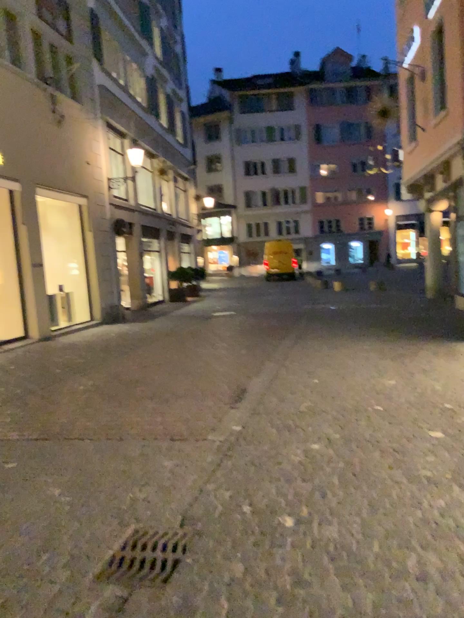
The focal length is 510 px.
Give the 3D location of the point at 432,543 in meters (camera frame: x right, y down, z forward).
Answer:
(0.92, 1.10, 2.31)

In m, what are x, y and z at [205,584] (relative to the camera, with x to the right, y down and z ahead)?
(-0.11, 1.23, 2.21)

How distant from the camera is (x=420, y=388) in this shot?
4.62 meters

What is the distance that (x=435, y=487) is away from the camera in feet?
9.40

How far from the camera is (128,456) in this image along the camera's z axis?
3.78 meters

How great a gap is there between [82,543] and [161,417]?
2.03m

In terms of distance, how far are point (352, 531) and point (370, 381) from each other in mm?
2645

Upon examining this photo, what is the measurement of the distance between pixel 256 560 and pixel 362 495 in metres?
0.82

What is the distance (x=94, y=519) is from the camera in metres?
2.83

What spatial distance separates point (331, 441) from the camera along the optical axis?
3.71 meters

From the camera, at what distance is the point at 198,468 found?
3471 millimetres

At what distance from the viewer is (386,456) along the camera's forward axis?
11.0 ft

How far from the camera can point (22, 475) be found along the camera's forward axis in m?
3.52

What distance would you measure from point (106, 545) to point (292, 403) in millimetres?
2424

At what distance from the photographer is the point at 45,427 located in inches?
180

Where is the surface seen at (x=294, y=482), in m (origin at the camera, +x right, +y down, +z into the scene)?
(0.39, 1.11, 3.11)
